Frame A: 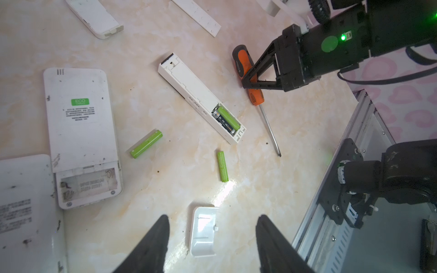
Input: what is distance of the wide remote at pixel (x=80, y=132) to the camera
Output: Around 15.9cm.
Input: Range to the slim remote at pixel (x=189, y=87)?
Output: Around 21.4cm.
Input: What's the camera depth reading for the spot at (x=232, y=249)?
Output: Around 22.1cm.
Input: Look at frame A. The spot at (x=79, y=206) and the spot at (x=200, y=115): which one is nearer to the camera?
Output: The spot at (x=79, y=206).
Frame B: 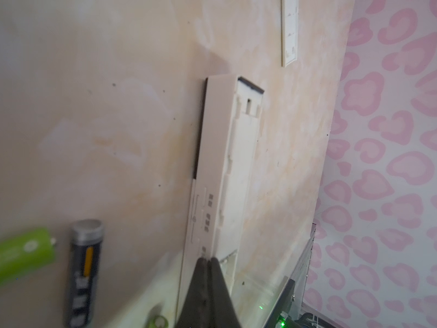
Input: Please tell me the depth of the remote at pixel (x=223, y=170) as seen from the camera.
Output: Around 9.1cm.
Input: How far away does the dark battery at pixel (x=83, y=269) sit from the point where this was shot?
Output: Around 5.8cm.
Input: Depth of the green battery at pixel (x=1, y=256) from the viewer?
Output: Around 4.3cm.
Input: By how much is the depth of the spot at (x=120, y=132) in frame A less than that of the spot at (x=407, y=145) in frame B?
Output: 25.1cm.
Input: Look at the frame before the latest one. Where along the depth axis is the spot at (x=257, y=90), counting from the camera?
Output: Around 26.6cm.
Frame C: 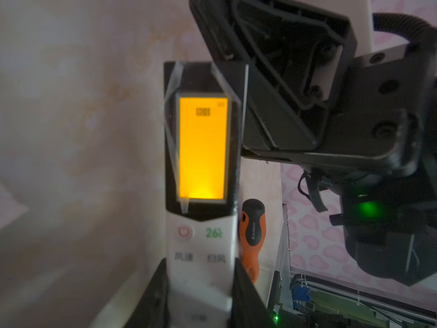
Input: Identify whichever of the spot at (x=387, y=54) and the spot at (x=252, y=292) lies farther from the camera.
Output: The spot at (x=387, y=54).
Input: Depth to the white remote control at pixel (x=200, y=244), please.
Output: Around 6.9cm.
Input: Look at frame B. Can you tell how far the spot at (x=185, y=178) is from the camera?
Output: Around 10.0cm.
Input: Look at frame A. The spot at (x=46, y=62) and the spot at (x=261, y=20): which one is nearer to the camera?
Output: The spot at (x=46, y=62).
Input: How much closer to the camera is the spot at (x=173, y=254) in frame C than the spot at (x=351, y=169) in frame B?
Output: 43.9cm.
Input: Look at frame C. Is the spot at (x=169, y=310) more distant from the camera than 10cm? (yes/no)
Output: No.
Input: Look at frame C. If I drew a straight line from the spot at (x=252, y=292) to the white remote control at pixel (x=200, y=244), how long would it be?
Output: Around 2.6cm.
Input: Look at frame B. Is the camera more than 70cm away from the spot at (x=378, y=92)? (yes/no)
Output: No.
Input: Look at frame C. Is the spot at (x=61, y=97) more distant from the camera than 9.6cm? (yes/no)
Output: No.
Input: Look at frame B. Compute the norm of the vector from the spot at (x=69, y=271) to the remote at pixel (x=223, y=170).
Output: Around 7.1cm.
